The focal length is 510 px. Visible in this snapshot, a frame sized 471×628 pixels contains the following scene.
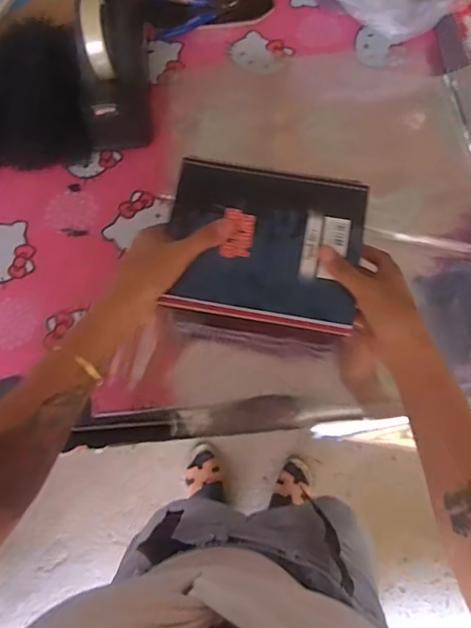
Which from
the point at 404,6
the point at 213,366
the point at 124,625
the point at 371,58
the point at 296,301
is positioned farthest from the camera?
the point at 213,366

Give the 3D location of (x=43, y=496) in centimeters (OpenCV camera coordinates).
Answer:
(-51.5, 48.2, 147.3)

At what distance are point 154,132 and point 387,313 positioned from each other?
0.40 m

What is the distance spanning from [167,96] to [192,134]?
72 mm

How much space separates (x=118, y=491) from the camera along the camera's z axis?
1478 millimetres

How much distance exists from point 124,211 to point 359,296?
331 millimetres

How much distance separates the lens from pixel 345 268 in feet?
1.59

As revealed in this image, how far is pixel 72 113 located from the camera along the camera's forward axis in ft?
2.11

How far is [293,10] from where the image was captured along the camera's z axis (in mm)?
698

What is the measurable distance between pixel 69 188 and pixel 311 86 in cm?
36.3

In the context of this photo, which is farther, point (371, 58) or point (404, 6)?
point (371, 58)

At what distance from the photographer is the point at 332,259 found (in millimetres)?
489

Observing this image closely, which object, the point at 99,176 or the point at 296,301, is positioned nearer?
the point at 296,301

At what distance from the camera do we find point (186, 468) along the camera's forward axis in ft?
4.75

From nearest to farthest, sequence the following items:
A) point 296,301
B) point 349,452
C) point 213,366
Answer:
point 296,301, point 213,366, point 349,452

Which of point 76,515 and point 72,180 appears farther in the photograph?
point 76,515

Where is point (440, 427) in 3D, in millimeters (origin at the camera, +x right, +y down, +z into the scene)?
(171, 92, 427)

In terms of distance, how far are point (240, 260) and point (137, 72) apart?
1.111 ft

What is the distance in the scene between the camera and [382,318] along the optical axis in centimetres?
46.1

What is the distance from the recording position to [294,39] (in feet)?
2.25

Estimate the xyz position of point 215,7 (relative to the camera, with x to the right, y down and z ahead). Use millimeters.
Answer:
(-30, -454, 697)

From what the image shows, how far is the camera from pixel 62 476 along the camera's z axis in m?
1.49

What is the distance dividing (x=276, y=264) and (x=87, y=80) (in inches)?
13.58
